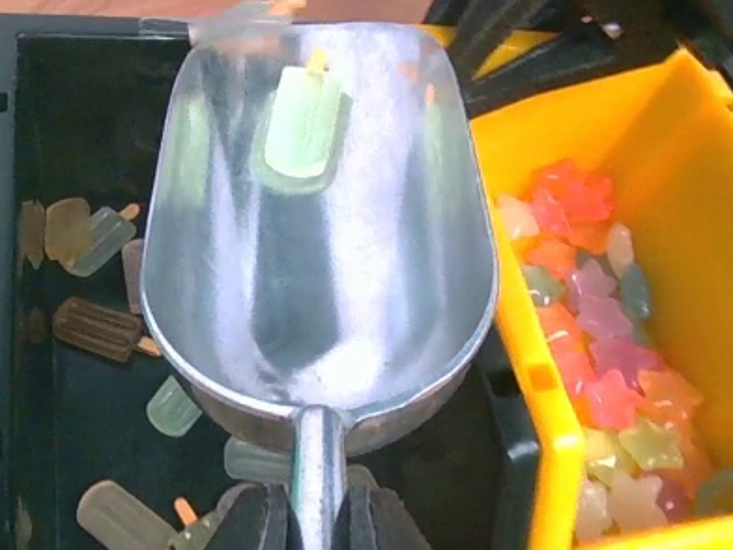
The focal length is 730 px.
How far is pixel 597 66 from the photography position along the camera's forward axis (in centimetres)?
23.8

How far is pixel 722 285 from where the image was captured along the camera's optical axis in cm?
25.6

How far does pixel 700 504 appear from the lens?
0.25 metres

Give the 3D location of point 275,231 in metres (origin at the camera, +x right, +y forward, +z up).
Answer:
(-0.015, 0.118, 0.007)

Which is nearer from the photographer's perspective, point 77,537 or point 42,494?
point 42,494

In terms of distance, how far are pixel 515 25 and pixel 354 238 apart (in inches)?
5.15

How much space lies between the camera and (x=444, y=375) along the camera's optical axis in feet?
0.34

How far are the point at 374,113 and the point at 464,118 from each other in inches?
0.62

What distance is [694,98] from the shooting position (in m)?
0.26

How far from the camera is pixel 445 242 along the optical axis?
119 millimetres

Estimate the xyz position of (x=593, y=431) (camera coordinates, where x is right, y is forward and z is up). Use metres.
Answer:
(0.076, 0.252, -0.053)

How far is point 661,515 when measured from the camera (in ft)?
0.81

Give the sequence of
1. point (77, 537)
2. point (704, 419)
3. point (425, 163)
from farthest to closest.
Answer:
point (704, 419) > point (77, 537) > point (425, 163)

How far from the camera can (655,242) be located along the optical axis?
286 mm

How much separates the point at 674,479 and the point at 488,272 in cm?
17.7

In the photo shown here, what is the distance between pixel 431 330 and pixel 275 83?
5.4 centimetres

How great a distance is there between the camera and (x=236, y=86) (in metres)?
0.13

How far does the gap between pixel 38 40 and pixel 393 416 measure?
158mm

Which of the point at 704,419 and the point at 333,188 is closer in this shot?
the point at 333,188

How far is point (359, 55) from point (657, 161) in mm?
183

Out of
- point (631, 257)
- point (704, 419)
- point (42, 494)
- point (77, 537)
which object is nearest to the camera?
point (42, 494)

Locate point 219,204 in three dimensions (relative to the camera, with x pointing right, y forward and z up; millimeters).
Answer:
(-24, 118, 11)

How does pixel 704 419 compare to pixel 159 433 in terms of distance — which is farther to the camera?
pixel 704 419
